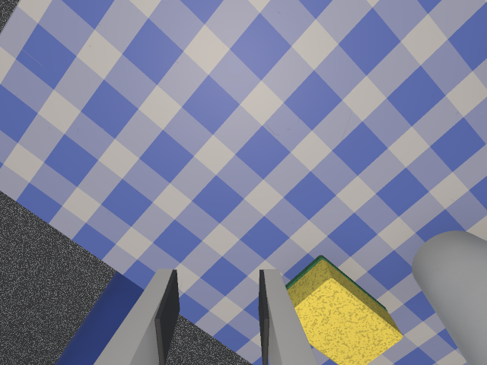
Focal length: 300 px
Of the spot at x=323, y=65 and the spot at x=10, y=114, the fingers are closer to the spot at x=323, y=65.
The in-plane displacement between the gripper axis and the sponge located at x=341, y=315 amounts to 0.09 meters right and 0.08 meters down.
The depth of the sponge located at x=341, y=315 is 0.23 meters.
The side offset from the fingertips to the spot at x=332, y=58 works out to 0.07 meters right.
